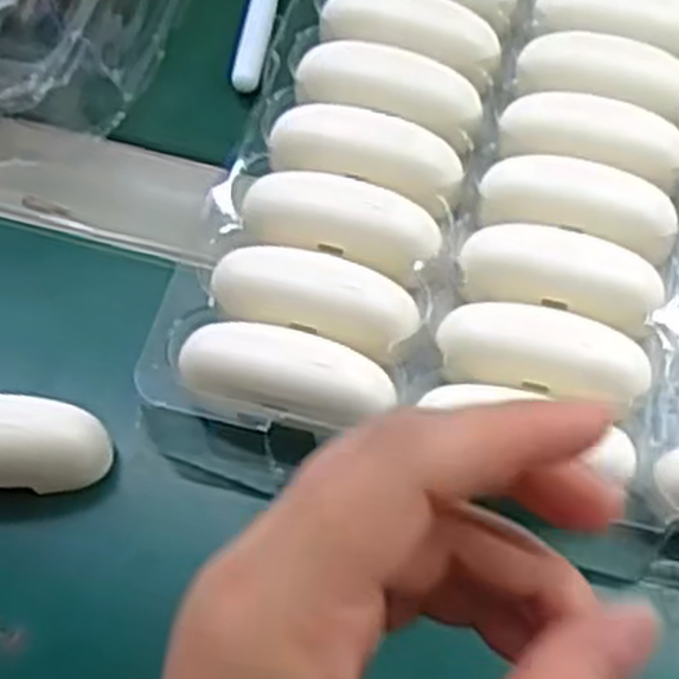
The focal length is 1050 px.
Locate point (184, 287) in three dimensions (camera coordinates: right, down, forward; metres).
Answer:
(-0.049, -0.016, 0.339)

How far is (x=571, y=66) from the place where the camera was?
1.255ft

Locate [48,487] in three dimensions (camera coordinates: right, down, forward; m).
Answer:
(-0.091, 0.046, 0.330)

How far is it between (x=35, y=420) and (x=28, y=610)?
0.057m

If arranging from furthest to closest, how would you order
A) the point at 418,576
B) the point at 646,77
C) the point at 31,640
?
the point at 646,77
the point at 31,640
the point at 418,576

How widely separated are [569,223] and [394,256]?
0.062m

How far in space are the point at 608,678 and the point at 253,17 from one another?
31.7cm

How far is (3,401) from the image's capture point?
323mm

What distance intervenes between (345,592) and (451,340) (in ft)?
0.546

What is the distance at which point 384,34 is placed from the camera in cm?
38.4

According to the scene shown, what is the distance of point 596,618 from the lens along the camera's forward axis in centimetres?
18.7

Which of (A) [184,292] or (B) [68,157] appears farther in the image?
(B) [68,157]

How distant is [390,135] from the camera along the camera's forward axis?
1.191ft

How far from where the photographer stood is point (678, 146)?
14.45 inches

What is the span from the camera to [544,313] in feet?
1.093

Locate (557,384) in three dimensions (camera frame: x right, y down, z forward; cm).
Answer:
(6.7, 1.4, 32.0)

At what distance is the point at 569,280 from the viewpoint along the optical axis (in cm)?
33.9

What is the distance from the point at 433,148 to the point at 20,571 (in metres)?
0.192

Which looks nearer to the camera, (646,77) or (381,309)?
(381,309)

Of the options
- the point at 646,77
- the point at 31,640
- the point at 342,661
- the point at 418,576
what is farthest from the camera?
the point at 646,77

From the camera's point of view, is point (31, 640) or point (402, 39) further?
point (402, 39)

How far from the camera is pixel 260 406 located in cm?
31.8

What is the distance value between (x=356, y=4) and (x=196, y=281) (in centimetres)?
12.5
